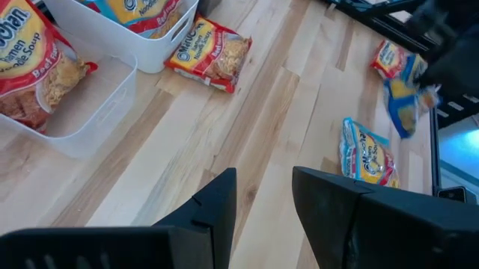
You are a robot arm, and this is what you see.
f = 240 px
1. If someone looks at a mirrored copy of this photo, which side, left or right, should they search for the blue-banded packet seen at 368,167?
left
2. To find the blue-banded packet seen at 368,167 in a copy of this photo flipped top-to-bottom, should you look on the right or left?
right
